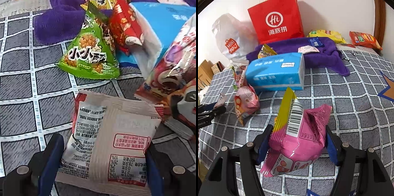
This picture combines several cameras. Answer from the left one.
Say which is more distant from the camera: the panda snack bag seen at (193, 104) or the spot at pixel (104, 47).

The spot at pixel (104, 47)

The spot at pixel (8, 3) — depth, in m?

0.288 m

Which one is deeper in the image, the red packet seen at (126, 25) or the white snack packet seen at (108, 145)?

The red packet

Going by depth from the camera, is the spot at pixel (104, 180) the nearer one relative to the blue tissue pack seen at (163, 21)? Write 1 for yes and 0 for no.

1

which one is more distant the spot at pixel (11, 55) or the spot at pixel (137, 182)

The spot at pixel (11, 55)

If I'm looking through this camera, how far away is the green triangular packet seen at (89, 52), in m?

0.167 m

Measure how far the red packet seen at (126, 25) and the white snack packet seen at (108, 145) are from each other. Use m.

0.109 m

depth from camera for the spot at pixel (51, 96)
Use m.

0.167 m

